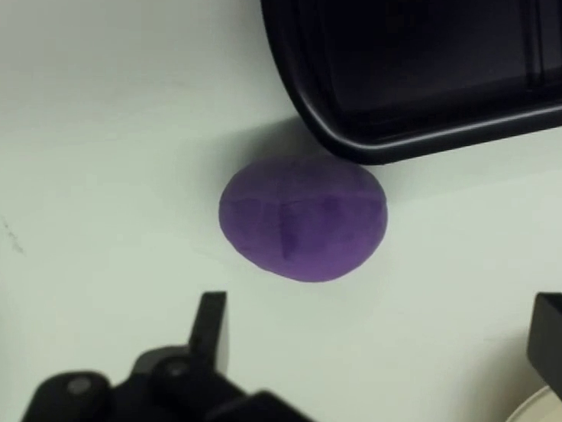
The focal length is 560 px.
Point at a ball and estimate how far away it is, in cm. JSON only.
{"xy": [303, 218], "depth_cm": 25.3}
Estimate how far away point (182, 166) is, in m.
0.33
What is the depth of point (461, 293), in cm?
34.1
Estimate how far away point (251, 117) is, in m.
0.32
